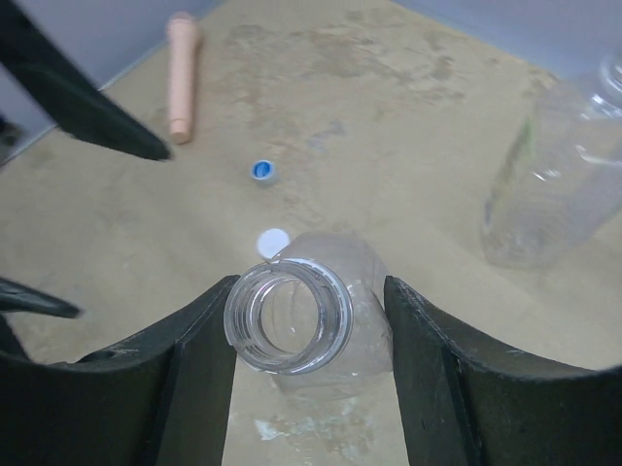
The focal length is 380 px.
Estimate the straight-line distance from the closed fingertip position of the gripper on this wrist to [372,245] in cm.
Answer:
28.9

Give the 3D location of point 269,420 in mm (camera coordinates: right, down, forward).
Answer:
(-47, 177, 369)

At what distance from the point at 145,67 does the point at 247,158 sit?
0.277m

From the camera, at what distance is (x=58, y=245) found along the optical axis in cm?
48.8

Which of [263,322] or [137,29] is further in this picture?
[137,29]

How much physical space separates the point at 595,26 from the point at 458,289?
14.57 inches

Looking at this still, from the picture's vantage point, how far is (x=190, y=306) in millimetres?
110

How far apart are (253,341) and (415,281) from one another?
1.036 feet

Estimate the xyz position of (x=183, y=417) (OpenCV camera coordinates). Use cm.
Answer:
(-2.8, 3.8, 8.0)

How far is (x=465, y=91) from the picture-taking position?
508mm

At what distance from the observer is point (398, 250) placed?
0.425 metres

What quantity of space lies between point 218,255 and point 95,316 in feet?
0.515

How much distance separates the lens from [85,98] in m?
0.180

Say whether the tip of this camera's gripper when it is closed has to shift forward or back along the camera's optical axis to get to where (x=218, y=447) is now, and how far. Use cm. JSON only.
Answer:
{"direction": "back", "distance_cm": 4.2}

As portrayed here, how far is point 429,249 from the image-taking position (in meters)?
0.421

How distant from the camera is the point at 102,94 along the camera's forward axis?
0.612ft

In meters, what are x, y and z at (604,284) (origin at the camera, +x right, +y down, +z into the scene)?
(0.288, 0.047, 0.381)

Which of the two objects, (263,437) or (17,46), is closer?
(17,46)

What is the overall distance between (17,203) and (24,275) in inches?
4.74

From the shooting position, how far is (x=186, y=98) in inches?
21.09

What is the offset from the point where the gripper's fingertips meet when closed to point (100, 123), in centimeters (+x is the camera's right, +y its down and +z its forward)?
(-10.9, -7.6, 4.3)

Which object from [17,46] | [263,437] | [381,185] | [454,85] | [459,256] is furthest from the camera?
[454,85]

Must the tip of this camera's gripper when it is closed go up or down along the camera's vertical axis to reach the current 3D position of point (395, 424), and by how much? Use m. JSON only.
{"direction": "down", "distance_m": 0.155}

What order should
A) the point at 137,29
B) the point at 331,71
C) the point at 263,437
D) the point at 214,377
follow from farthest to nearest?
the point at 137,29, the point at 331,71, the point at 263,437, the point at 214,377

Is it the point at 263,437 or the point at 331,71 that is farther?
the point at 331,71

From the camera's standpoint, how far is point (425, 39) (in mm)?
559

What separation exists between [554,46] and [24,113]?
0.781 m
